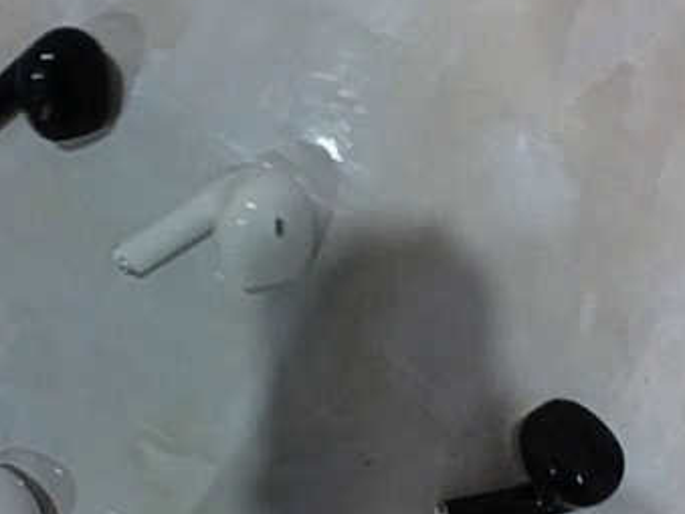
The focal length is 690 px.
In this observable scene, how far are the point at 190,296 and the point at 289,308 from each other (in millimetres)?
16

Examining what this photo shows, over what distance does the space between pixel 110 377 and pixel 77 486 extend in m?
0.021

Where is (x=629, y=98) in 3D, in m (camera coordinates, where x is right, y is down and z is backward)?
(0.049, -0.028, -0.109)

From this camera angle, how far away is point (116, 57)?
0.109 metres

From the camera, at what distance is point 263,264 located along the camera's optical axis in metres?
0.100

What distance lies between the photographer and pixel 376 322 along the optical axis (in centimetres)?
10.9

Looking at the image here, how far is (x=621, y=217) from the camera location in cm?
10.9

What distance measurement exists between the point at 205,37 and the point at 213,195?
2.8 centimetres

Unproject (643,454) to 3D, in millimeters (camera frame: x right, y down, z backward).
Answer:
(53, 33, -109)

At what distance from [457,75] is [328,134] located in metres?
0.023

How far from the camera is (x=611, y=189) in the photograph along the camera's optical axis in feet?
0.358

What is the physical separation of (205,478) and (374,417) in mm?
30

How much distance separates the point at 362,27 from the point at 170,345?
0.199 ft

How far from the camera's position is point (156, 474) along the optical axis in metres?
0.108

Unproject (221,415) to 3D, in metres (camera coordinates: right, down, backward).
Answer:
(-0.020, 0.026, -0.109)

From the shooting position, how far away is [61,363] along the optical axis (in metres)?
0.109

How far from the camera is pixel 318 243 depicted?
109 millimetres

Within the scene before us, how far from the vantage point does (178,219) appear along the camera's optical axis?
10.6 centimetres
